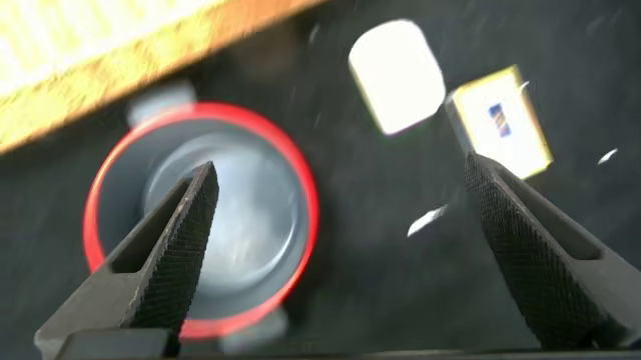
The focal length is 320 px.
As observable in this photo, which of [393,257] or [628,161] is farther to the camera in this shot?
[628,161]

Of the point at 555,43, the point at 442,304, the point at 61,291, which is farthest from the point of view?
the point at 555,43

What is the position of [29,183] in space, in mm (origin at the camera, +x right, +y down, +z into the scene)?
(-227, 4, 255)

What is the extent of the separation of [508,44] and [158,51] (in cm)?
31.7

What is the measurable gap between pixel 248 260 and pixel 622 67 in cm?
41.8

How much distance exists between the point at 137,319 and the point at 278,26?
0.275 meters

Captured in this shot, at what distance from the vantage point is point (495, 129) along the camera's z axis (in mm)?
288

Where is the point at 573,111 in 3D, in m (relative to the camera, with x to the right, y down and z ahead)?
(0.259, -0.067, 0.320)

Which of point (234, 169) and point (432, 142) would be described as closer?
point (234, 169)

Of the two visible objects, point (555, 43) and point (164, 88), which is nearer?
point (164, 88)

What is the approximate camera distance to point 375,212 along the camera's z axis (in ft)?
0.939

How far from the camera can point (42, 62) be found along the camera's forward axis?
0.260 m

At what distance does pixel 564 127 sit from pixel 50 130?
1.528 ft

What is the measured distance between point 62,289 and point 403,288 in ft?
0.911

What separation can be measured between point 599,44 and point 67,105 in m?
0.491

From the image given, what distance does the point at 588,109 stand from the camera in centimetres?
32.2

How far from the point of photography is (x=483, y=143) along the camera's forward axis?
0.937 feet

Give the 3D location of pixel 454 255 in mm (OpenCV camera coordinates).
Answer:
(127, 70, 294)

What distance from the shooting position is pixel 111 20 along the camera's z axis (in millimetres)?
267

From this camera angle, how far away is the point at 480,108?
0.287 metres

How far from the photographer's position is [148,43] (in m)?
0.226

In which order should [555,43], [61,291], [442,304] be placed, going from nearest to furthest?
1. [61,291]
2. [442,304]
3. [555,43]

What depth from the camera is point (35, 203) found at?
10.00 inches
